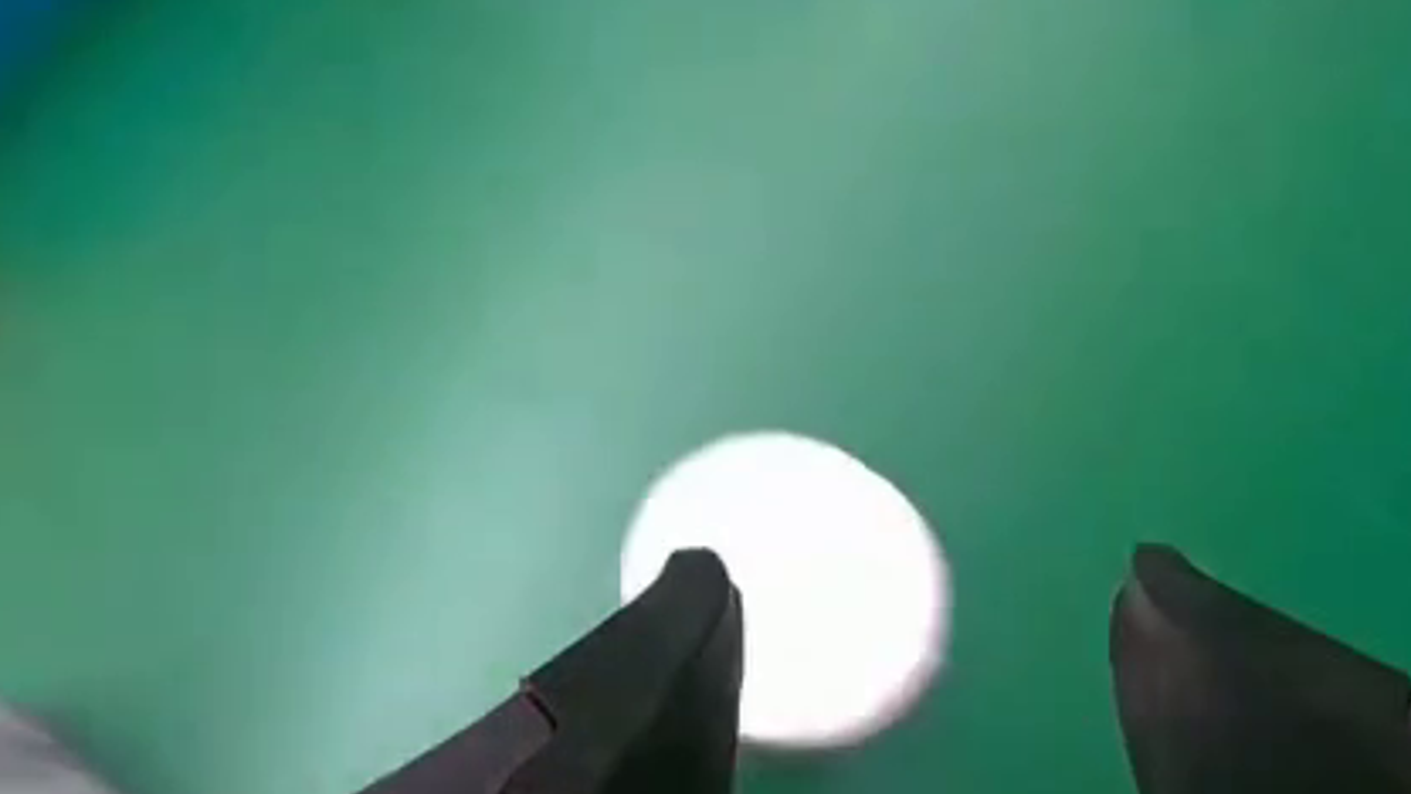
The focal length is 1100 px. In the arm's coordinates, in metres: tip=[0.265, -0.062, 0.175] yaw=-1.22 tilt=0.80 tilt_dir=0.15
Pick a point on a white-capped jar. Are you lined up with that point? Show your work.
White-capped jar: pixel (785, 592)
Where the gripper would land, going straight down: (807, 713)
Gap right in the image: about -0.004 m
Gap up in the image: about 0.018 m
Image right, in the arm's axes = (cos(yaw), sin(yaw)) = (cos(-1.22), sin(-1.22)) = (0.344, -0.939)
Image up, in the arm's axes = (-sin(yaw), cos(yaw)) = (0.939, 0.344)
Move = gap right * image right + gap up * image up = -0.004 * (0.344, -0.939) + 0.018 * (0.939, 0.344) = (0.016, 0.010) m
Goal = tip + move = (0.265, -0.062) + (0.016, 0.010) = (0.281, -0.052) m
Distance to move = sqrt(0.016^2 + 0.010^2) = 0.019 m
Lined up (within 0.02 m)? 0.019 < 0.02, so yes
